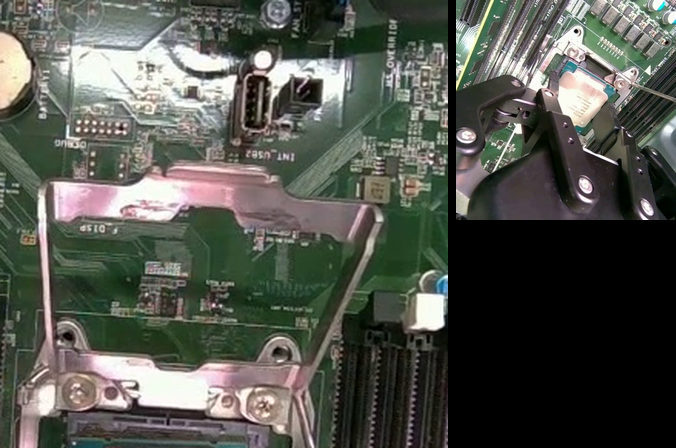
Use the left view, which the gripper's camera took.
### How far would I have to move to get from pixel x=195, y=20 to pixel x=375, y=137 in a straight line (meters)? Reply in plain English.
The Euclidean distance from pixel x=195, y=20 to pixel x=375, y=137 measures 0.055 meters.

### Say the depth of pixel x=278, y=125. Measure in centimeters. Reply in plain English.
Measured from the camera, pixel x=278, y=125 is 16.5 centimeters away.

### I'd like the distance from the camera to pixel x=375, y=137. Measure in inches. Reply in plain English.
The depth of pixel x=375, y=137 is 6.7 inches.

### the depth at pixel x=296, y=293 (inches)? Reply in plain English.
From the lens, pixel x=296, y=293 is about 6.4 inches away.

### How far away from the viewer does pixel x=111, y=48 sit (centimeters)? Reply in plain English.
Pixel x=111, y=48 lies at roughly 15.9 centimeters from the camera.

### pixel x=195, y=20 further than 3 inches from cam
yes

